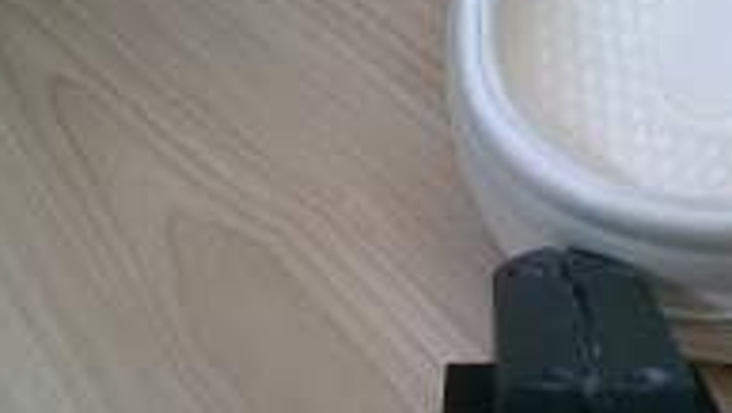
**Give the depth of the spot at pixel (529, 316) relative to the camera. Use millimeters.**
88

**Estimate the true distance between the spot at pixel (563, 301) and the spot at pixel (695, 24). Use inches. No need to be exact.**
2

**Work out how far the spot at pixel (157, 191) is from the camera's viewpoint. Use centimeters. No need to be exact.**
19

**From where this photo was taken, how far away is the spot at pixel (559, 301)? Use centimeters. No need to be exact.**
9

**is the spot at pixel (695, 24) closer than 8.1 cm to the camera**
No.

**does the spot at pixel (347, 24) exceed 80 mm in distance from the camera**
Yes.

